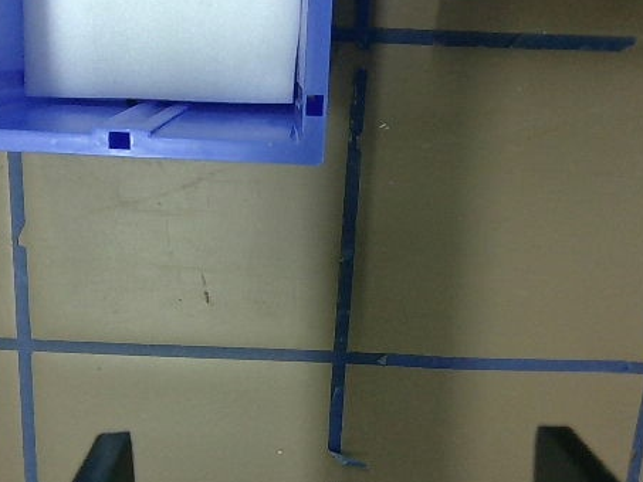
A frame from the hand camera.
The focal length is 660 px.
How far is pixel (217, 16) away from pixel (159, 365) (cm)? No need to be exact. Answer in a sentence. A straight line from pixel (217, 16) to pixel (159, 365) would be 26 centimetres long.
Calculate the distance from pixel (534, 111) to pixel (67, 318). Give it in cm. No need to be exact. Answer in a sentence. Pixel (534, 111) and pixel (67, 318) are 37 centimetres apart.
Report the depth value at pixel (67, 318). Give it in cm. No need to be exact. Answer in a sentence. Pixel (67, 318) has a depth from the camera of 49 centimetres.
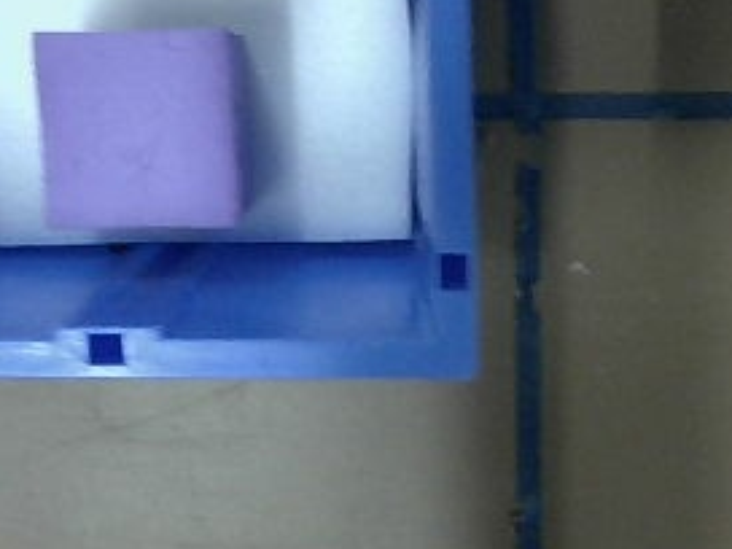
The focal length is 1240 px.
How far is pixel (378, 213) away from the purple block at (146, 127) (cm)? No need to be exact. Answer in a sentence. A straight line from pixel (378, 213) to the purple block at (146, 127) would be 10 centimetres long.
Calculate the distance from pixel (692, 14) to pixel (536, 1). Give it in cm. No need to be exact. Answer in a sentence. Pixel (692, 14) and pixel (536, 1) are 6 centimetres apart.
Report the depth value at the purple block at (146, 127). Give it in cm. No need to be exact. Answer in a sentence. The purple block at (146, 127) has a depth from the camera of 38 centimetres.
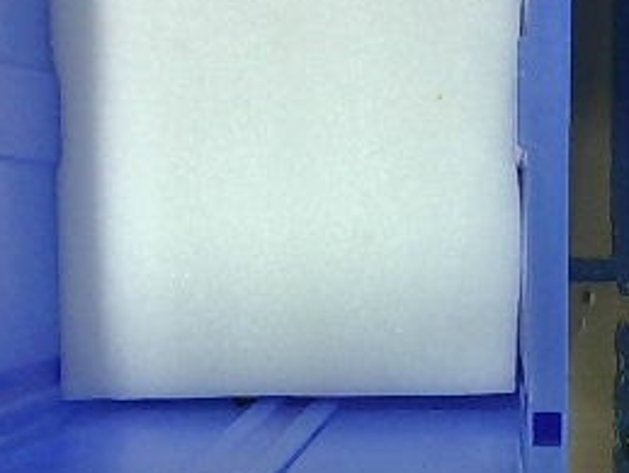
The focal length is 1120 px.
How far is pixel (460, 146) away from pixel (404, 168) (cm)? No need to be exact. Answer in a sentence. A straight line from pixel (460, 146) to pixel (404, 168) would be 2 centimetres long.
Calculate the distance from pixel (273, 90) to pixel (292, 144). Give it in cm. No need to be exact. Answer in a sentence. Pixel (273, 90) and pixel (292, 144) are 2 centimetres apart.
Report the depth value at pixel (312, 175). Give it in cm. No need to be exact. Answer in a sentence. Pixel (312, 175) has a depth from the camera of 43 centimetres.
